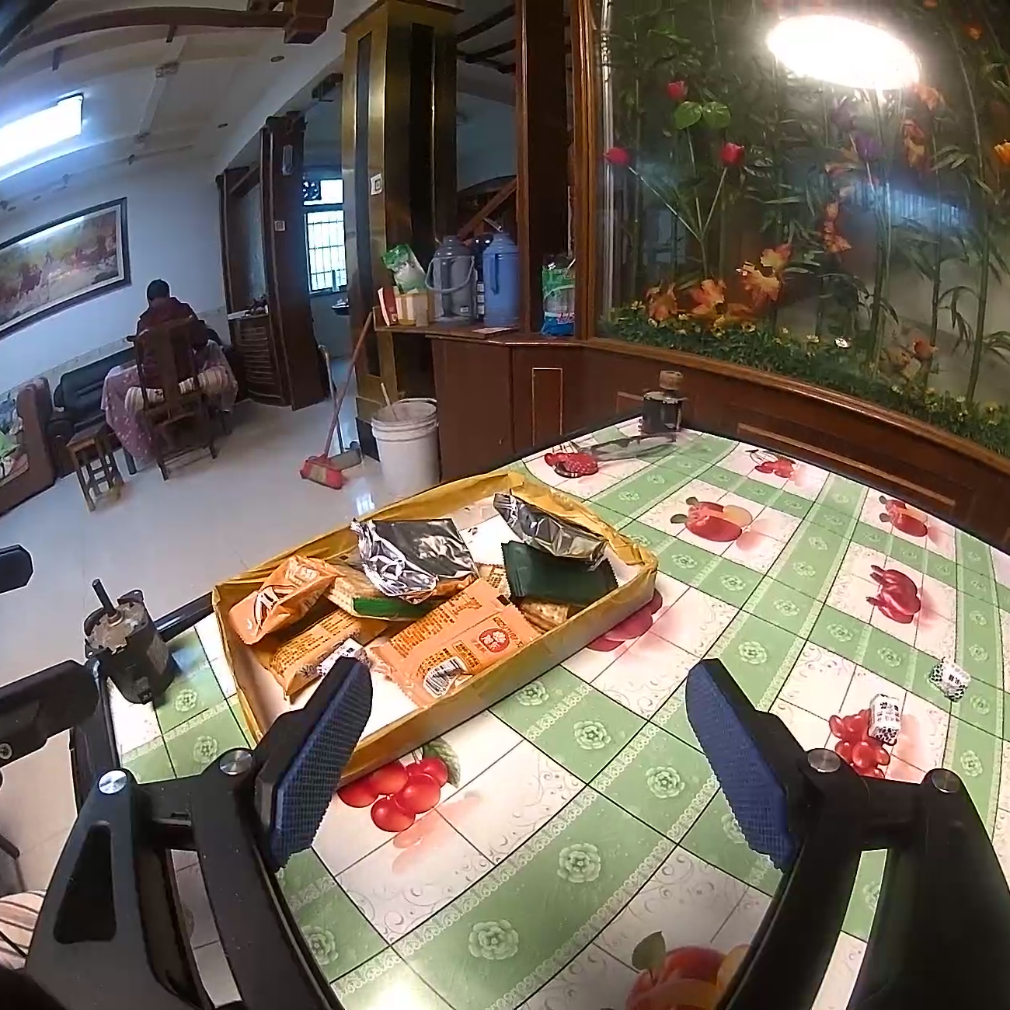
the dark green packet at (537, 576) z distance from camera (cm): 32.3
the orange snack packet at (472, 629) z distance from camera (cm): 28.3
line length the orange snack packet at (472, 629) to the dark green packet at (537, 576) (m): 0.063
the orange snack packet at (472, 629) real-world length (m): 0.085
